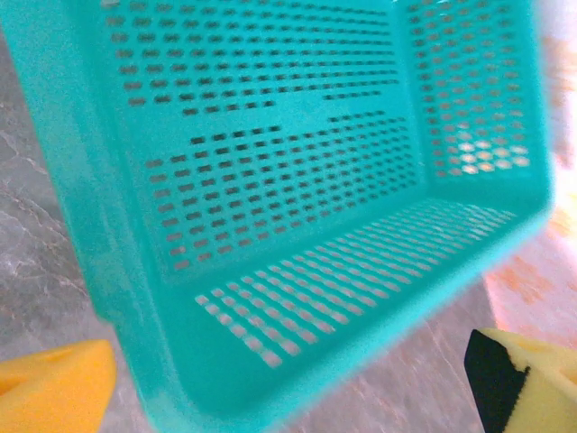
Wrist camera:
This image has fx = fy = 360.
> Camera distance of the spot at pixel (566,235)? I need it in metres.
It's roughly 0.34 m from the lens.
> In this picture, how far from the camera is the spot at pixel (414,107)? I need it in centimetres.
Depth: 34 cm.
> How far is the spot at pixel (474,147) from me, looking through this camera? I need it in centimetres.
About 31 cm.
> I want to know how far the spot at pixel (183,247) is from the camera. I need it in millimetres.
I'd say 224 mm.
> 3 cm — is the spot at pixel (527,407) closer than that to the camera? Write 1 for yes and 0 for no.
0
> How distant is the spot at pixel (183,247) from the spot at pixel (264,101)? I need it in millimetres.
Close to 121 mm.
